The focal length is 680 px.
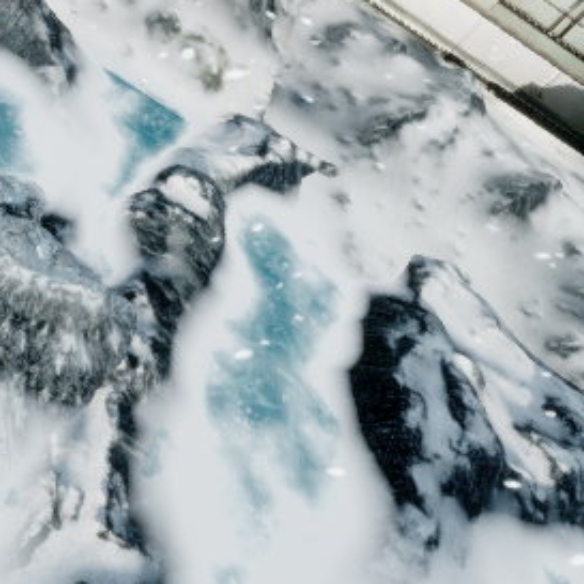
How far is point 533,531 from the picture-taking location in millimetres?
7296

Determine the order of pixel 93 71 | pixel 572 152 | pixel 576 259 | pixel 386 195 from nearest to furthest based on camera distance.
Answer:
pixel 93 71
pixel 386 195
pixel 576 259
pixel 572 152

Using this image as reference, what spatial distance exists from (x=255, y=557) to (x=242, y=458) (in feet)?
2.54

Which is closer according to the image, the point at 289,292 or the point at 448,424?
the point at 448,424

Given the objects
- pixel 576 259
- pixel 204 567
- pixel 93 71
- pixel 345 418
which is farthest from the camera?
pixel 576 259

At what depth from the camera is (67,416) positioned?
15.1ft

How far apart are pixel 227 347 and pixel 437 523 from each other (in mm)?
2138

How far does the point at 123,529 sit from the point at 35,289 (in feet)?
5.18

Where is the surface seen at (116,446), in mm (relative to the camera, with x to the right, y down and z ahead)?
(-1185, 1000, 4662)

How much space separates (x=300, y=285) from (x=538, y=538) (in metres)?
3.05

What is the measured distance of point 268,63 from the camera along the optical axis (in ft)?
32.1

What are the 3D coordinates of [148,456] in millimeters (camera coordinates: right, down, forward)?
(-1021, 1112, 4927)

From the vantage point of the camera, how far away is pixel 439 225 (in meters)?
9.76

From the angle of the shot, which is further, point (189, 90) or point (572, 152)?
point (572, 152)

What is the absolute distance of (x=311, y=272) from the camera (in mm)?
7917

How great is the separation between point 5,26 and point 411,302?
5.46 metres

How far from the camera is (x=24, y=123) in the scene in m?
6.31

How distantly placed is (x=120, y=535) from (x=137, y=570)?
208 millimetres

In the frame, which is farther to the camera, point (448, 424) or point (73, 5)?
point (73, 5)

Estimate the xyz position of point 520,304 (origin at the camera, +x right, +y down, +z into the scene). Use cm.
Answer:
(285, 6, 991)

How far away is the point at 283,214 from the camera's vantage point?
8.22 metres

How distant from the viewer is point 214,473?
5544 mm

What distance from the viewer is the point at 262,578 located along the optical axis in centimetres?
522
